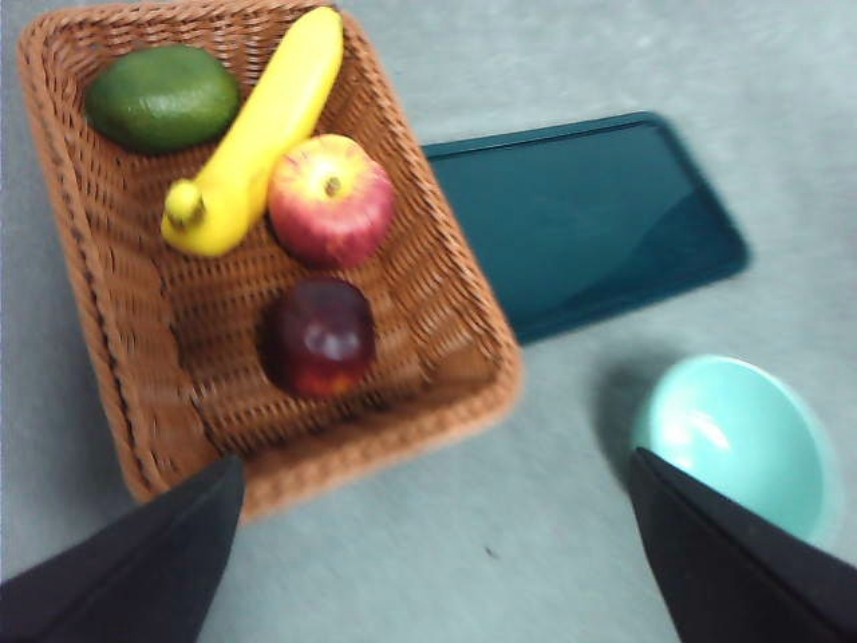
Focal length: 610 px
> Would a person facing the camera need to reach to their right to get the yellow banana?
Yes
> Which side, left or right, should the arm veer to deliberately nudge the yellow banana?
Left
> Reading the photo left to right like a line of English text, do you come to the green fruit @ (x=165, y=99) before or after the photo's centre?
Before
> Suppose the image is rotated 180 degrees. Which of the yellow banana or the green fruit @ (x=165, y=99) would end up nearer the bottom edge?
The green fruit
